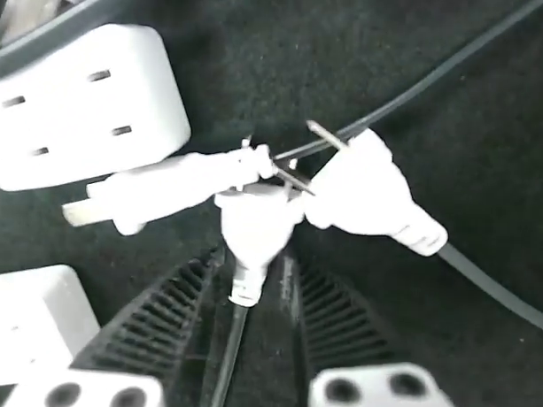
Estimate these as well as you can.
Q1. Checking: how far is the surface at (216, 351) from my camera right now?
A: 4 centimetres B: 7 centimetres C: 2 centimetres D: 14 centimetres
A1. D

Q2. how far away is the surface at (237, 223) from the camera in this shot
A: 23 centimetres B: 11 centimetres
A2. B

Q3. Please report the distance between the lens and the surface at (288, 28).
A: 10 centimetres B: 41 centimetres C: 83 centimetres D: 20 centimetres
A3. A

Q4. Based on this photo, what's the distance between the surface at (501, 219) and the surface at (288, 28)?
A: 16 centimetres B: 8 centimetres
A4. B

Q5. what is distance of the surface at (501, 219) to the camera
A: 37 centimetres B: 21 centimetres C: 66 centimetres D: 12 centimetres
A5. D

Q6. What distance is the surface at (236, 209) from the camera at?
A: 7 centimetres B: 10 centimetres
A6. B

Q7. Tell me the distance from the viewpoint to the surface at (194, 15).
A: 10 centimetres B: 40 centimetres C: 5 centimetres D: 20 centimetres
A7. A

